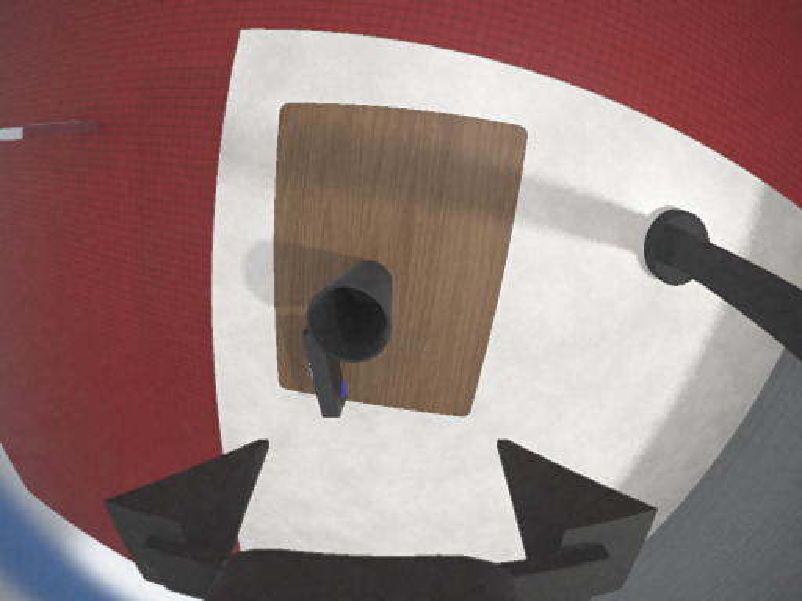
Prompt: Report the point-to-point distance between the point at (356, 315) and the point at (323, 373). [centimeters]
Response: Approx. 8 centimeters.

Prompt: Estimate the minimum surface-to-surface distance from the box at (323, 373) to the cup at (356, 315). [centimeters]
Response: Approx. 3 centimeters.

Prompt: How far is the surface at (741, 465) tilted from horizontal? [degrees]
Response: Approx. 90°.

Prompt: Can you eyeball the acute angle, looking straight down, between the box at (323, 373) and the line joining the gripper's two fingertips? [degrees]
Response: Approx. 85°.

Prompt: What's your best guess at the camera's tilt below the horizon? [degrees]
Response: Approx. 67°.

